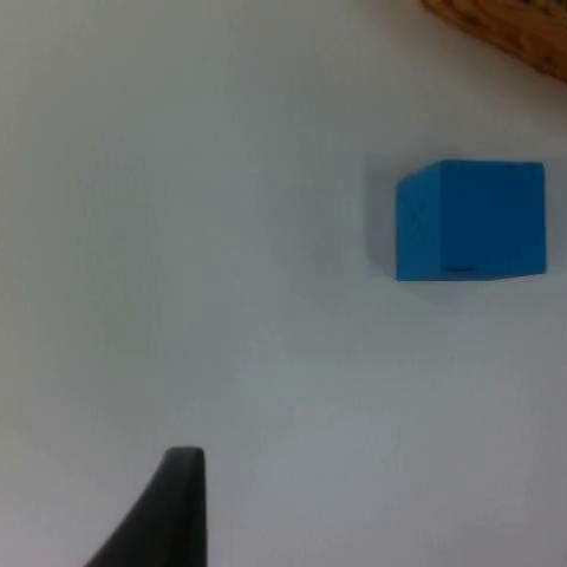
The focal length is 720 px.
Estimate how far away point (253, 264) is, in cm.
34.5
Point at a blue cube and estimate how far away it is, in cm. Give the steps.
Pixel: (471, 217)
Edges: (397, 220), (545, 220)
Apparent size = 545 - 397 = 148 px
True size ~ 6.5 cm
Distance = focal length * true size / apparent size = 720 * 6.5 / 148 = 31.6 cm
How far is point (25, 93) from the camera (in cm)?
33.4
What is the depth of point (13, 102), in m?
0.333
